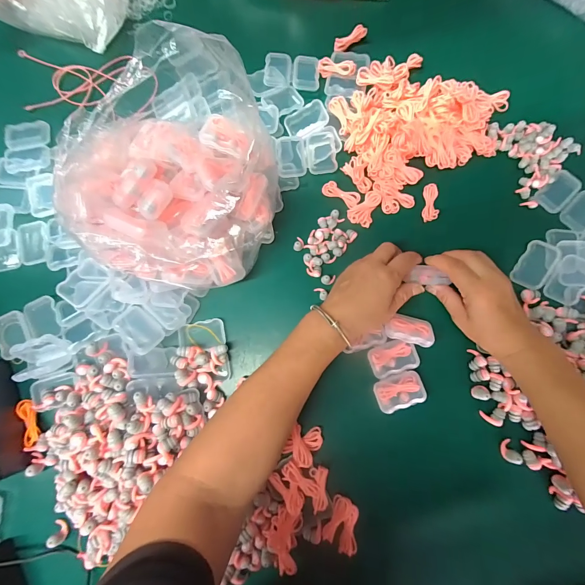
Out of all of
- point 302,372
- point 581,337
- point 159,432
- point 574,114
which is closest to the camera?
point 302,372

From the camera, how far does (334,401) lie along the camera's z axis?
380 millimetres

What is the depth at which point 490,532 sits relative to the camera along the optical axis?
350 mm

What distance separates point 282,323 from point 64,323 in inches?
10.49

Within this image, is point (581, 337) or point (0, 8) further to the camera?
point (0, 8)

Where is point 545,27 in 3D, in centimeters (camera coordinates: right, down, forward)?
(37.0, -38.7, 44.9)

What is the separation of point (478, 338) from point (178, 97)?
486 millimetres

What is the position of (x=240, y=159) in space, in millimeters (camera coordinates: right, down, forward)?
(-55, -142, 328)

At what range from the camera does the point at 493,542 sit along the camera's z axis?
0.348 m

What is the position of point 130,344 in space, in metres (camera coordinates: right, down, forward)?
(-0.192, 0.061, 0.364)

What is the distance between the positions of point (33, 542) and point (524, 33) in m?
0.960

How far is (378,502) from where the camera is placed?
36.3 cm

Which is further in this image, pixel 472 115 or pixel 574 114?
pixel 574 114

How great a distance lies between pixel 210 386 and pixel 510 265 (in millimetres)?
406

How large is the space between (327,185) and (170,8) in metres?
0.370

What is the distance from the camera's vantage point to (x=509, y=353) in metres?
0.314

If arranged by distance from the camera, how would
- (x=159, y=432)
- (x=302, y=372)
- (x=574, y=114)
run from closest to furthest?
1. (x=302, y=372)
2. (x=159, y=432)
3. (x=574, y=114)

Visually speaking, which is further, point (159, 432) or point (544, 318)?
point (544, 318)

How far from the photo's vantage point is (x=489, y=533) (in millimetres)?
349

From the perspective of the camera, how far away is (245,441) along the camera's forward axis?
0.251 meters

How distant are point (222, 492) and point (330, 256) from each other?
274mm

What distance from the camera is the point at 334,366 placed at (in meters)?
0.384

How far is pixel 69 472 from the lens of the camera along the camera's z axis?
32.4 centimetres
